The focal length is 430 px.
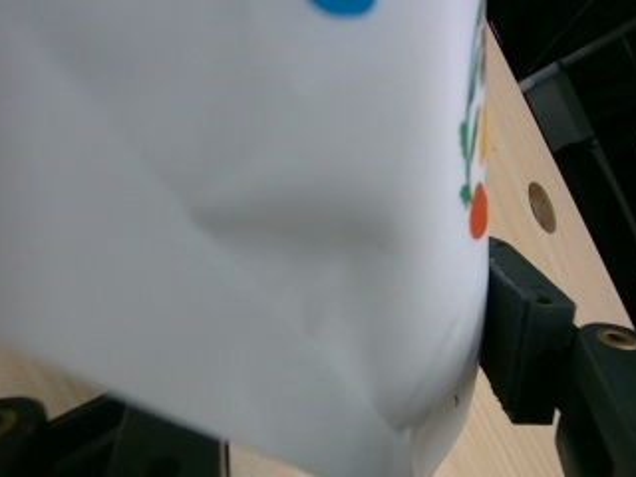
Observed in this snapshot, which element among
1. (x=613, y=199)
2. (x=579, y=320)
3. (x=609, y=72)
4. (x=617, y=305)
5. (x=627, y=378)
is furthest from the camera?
(x=609, y=72)

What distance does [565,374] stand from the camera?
72 mm

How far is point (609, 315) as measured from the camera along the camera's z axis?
0.398 metres

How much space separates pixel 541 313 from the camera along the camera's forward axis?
70mm

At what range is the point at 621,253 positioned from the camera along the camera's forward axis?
1.083m

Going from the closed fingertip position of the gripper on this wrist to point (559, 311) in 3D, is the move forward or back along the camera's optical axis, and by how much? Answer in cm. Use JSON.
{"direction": "back", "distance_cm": 4.2}

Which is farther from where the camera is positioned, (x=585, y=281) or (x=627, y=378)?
(x=585, y=281)

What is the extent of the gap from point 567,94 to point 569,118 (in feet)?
0.264

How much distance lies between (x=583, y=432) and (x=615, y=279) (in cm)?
116.1

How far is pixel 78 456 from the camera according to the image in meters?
0.062

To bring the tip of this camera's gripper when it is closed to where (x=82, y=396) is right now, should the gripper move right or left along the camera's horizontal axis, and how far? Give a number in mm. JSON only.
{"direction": "left", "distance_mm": 73}

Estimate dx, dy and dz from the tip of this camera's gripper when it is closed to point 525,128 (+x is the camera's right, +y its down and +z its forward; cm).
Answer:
(18.4, -11.2, 29.0)

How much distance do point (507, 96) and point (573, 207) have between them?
0.131 metres

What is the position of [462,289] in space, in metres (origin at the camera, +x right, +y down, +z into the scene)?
(0.025, 0.009, 0.074)

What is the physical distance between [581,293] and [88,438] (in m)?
0.411

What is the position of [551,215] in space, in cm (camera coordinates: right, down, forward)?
(21.3, -2.1, 38.2)

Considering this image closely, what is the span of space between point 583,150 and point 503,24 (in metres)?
0.932

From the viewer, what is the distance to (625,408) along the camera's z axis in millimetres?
53

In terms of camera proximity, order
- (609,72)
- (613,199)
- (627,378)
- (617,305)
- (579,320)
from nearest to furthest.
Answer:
(627,378) < (579,320) < (617,305) < (613,199) < (609,72)

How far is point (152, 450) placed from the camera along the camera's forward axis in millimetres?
53

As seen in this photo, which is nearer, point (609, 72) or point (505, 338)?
point (505, 338)

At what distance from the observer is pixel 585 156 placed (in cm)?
112.5

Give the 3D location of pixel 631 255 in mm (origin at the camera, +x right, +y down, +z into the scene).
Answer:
(852, 46, 1130)

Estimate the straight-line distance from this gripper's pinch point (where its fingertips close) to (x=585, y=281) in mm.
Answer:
362

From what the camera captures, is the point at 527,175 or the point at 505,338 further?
the point at 527,175

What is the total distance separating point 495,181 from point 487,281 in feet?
0.898

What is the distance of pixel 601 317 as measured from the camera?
386 millimetres
